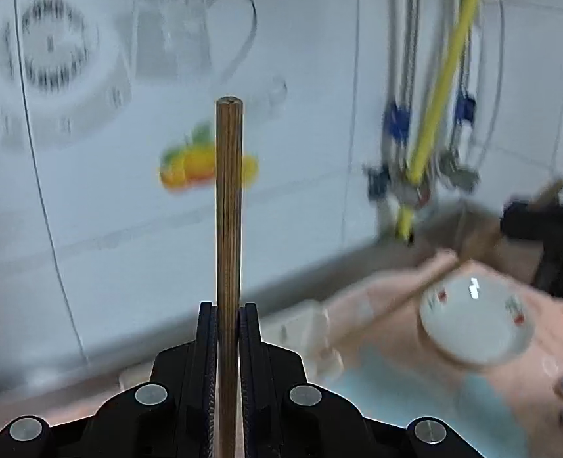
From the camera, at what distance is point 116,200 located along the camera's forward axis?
0.305m

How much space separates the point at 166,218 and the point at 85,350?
0.151 metres

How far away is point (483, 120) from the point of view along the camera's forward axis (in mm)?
618

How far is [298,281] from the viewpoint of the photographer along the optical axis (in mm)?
470

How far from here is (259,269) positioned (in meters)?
0.439

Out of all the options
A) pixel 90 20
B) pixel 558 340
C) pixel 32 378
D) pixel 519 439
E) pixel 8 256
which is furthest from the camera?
pixel 558 340

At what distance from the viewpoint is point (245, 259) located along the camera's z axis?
1.379 feet

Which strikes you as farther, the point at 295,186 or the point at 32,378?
the point at 295,186

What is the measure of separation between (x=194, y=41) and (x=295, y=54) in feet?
0.349

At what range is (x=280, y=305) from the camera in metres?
0.444

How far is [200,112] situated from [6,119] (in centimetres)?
15.6

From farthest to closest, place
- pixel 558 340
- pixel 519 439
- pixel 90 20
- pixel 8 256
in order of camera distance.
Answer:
pixel 558 340 → pixel 519 439 → pixel 8 256 → pixel 90 20

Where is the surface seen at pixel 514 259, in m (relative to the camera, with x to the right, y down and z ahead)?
(0.409, 0.056, 0.622)

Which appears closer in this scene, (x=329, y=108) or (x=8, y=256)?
(x=8, y=256)

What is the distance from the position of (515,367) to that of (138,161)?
0.537 meters

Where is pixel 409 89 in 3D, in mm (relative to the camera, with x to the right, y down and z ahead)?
(148, -154, 424)

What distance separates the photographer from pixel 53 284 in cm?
29.6

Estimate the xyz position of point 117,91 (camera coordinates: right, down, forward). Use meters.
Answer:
(-0.119, -0.102, 0.270)

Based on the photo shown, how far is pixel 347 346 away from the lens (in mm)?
527

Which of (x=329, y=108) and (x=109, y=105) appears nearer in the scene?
(x=109, y=105)

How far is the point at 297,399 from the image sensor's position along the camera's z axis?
0.079 meters

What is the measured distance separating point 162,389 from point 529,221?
0.579ft

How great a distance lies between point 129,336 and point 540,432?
0.494m
